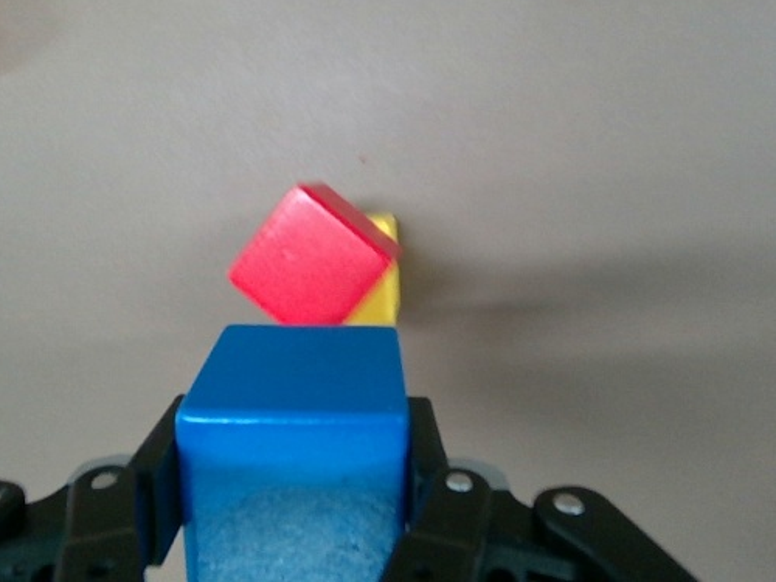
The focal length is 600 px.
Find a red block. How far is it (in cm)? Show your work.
Pixel: (318, 255)
Edges: (265, 222), (360, 300)
Apparent span = √((360 - 265)² + (300 - 222)²) = 123 px
Real span ≈ 4.5 cm
Distance = focal length × real span / apparent span = 600 × 4.5 / 123 = 22.0 cm
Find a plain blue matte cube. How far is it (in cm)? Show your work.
Pixel: (291, 418)
Edges: (179, 453), (405, 453)
Apparent span = 405 - 179 = 226 px
Real span ≈ 4.8 cm
Distance = focal length × real span / apparent span = 600 × 4.8 / 226 = 12.7 cm
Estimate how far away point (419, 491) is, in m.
0.123
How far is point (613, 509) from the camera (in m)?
0.105
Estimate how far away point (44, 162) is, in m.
0.353
